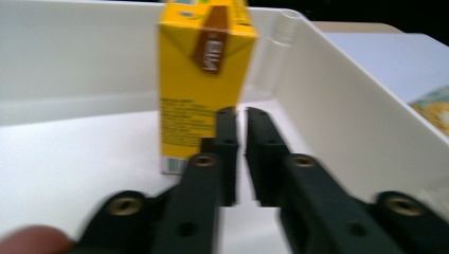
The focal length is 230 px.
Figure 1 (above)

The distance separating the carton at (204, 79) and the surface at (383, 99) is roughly 10.6 cm.
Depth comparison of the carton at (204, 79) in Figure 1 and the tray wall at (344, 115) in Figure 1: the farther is the tray wall.
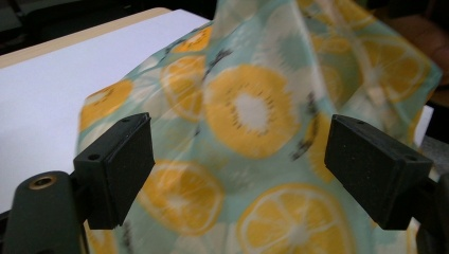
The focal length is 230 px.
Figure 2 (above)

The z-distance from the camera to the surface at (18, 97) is 29.8 cm.
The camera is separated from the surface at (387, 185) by 7.0 cm.
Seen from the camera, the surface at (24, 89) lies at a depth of 30.8 cm.
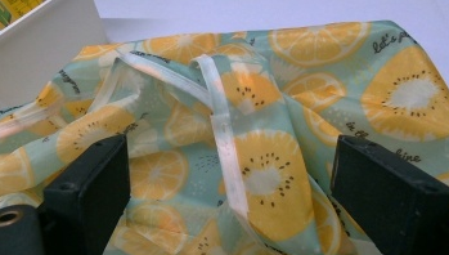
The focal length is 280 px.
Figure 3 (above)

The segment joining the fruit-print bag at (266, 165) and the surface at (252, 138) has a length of 1.4 cm.
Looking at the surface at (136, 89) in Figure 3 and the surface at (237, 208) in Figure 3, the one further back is the surface at (136, 89) in Figure 3.
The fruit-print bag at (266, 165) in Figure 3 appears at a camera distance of 12.2 cm.
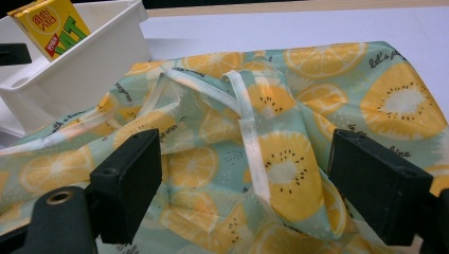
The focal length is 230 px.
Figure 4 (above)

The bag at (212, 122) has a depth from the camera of 18.6 cm.
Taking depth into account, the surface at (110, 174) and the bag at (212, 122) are 12.4 cm apart.
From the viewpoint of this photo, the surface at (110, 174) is 6.5 cm away.
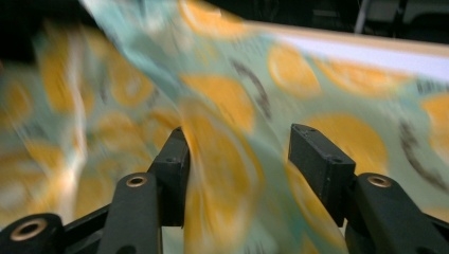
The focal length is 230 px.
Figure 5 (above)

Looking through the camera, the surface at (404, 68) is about 33.3 cm away.
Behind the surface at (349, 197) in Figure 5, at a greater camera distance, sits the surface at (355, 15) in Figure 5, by 158.8 cm.
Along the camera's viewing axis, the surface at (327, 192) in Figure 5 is 7.6 cm out.
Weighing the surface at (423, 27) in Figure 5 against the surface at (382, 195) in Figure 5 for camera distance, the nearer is the surface at (382, 195) in Figure 5.
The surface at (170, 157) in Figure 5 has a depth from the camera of 7.7 cm.
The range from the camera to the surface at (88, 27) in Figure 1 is 16.6 cm.
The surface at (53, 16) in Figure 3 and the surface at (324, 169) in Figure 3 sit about 27.7 cm from each other.
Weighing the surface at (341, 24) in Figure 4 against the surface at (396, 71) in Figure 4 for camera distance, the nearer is the surface at (396, 71) in Figure 4.
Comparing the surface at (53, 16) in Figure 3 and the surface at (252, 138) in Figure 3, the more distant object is the surface at (53, 16) in Figure 3.
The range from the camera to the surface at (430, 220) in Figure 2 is 6.3 cm.
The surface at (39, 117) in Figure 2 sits 27.4 cm from the camera.
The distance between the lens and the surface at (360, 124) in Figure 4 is 13.9 cm.
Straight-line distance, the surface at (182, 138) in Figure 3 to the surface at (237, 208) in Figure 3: 7.7 cm.
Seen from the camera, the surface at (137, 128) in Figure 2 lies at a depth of 7.8 cm.
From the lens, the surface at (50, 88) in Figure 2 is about 31.2 cm away.
